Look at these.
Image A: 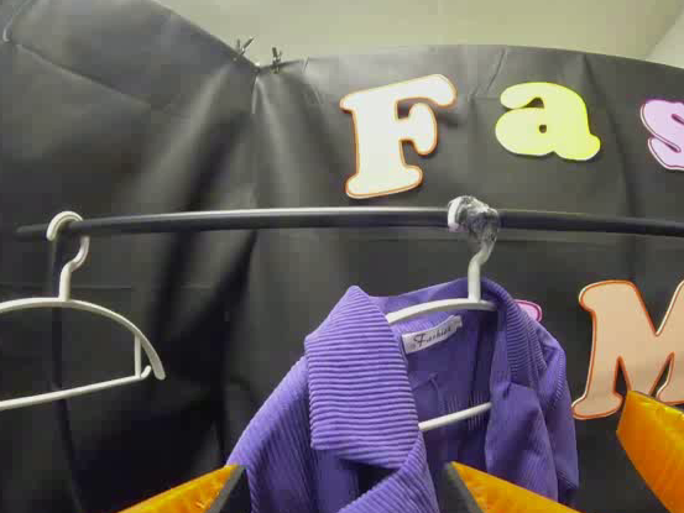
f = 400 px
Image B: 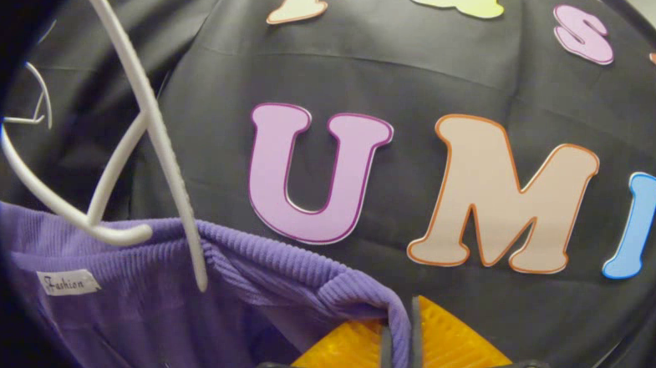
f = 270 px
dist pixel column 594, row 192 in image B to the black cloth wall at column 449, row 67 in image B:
42.3 centimetres
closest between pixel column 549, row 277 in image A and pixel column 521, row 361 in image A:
pixel column 521, row 361 in image A
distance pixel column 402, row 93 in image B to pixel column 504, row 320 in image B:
55.5 centimetres
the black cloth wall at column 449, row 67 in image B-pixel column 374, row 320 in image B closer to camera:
pixel column 374, row 320 in image B
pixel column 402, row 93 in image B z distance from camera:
44.0 centimetres
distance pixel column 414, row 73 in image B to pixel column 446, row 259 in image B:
38.7 centimetres
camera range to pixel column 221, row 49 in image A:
89.5 centimetres
